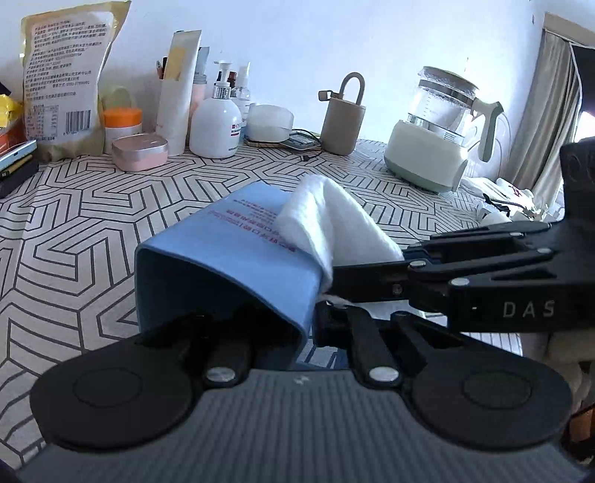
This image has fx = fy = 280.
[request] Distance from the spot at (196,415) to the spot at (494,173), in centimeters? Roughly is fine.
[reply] 222 cm
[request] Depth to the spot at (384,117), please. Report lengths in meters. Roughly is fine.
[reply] 0.78 m
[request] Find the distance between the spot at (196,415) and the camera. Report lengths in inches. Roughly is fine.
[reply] 2 in
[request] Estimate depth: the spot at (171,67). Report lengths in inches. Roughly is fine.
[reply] 12 in
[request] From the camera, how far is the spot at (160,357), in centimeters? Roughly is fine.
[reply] 6 cm
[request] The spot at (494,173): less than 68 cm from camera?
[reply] nope
